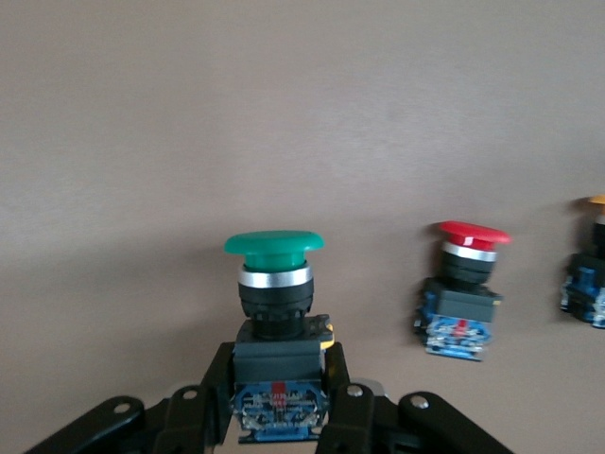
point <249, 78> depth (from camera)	220 mm
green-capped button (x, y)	<274, 261>
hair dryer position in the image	not found
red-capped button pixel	<462, 284>
